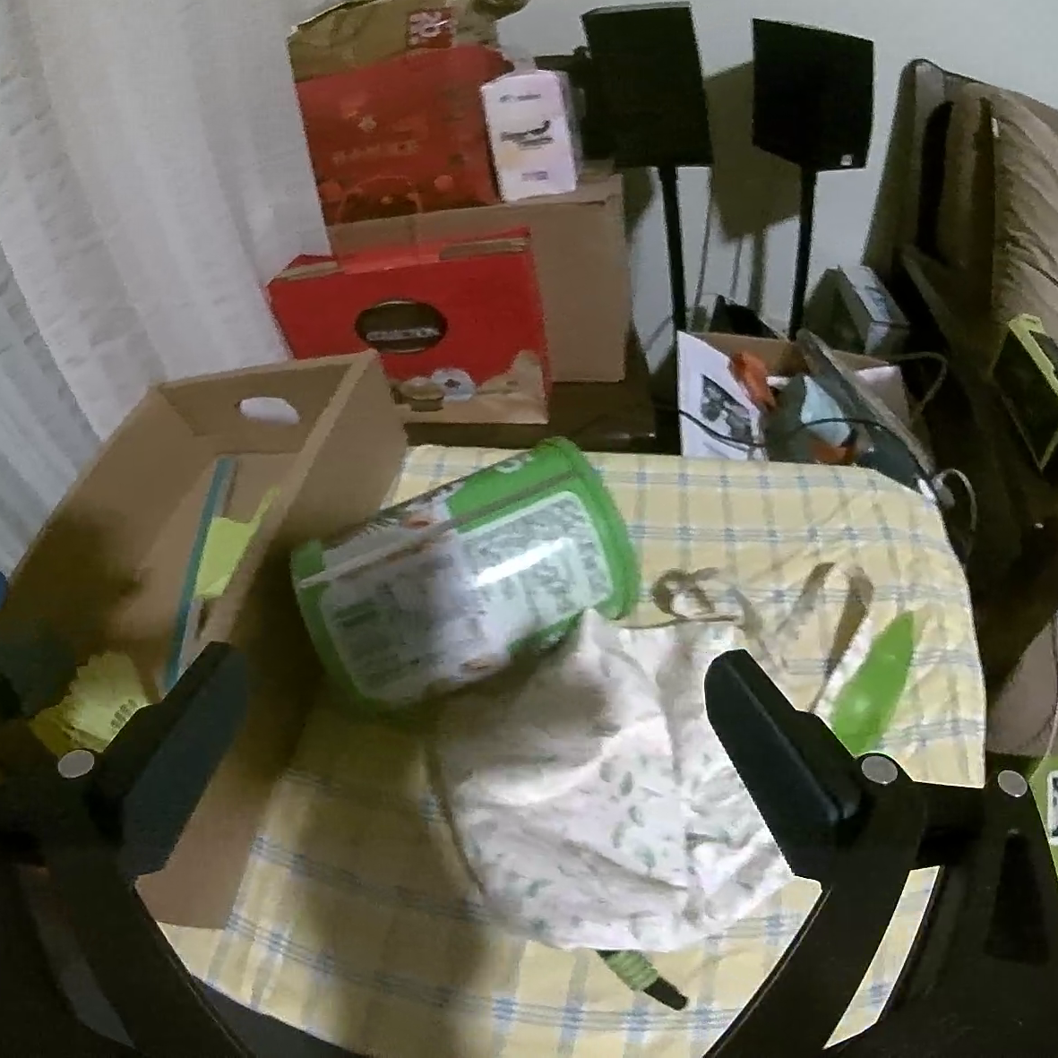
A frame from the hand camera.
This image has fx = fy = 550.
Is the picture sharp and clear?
Not entirely, as it looks rather soft and grainy, and the fine print is too blurry to read.

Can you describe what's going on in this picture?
A black two-fingered gripper hovers over a cloth-covered table holding a green and white container, a pale leaf-patterned cloth item and an open cardboard box, with more boxes and two black speakers on stands behind.

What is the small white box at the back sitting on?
It is sitting on top of a large brown cardboard box.

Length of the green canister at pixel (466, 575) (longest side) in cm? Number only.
14.5

